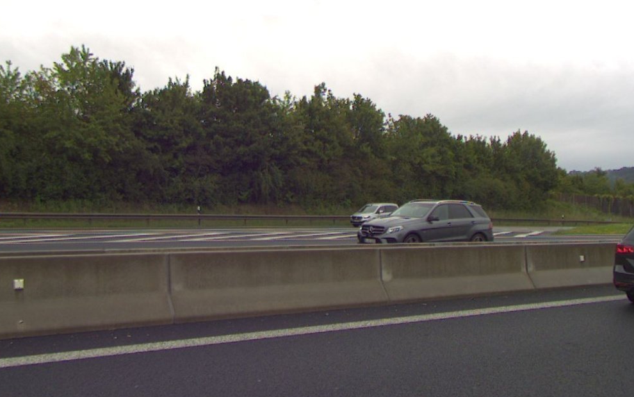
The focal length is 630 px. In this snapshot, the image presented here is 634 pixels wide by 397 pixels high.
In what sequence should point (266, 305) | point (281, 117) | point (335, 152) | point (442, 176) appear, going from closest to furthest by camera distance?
point (266, 305) < point (281, 117) < point (335, 152) < point (442, 176)

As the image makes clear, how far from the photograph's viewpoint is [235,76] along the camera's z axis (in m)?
51.6

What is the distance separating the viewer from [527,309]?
9.40 meters

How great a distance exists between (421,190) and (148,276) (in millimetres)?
62937

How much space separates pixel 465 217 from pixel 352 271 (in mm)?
12675

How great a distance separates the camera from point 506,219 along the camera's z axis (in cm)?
2271

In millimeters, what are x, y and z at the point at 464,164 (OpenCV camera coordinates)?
(17777, -4005, 81250)

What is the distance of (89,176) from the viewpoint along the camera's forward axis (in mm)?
40490

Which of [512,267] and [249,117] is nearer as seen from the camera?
[512,267]

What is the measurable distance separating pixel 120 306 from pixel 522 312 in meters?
5.42

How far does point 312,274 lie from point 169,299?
228cm

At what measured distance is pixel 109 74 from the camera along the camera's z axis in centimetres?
4596

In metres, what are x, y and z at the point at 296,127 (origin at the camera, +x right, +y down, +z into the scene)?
(-2.00, -6.08, 56.82)

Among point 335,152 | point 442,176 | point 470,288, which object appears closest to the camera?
point 470,288

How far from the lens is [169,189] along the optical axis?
147 ft

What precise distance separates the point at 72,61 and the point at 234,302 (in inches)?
1570

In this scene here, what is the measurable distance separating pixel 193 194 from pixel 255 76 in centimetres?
1426

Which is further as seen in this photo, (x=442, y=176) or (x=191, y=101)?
(x=442, y=176)

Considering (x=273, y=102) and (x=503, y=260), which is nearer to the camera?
(x=503, y=260)

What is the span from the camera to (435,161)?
69311 millimetres

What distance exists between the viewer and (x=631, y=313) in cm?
935

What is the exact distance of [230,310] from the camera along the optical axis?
792cm

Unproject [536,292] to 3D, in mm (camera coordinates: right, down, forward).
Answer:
(3578, 1493, 11154)
